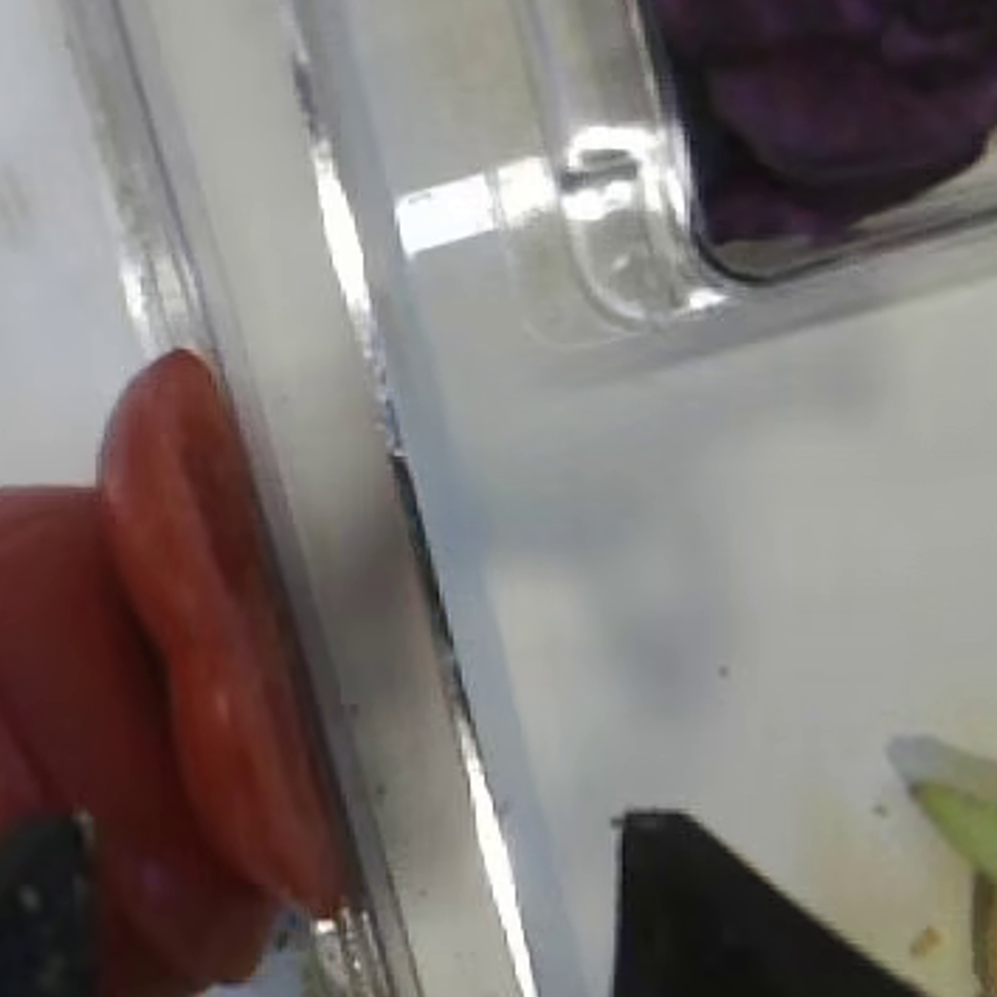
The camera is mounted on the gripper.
By how much should the gripper move forward to bring its tips level with the tomato slices at column 102, row 728 (cm)? Roughly is fine. -> 5
how far sideways is the tomato slices at column 102, row 728 from the tool tip
(in cm) Roughly is fine. Use signs: + is right. -> -3
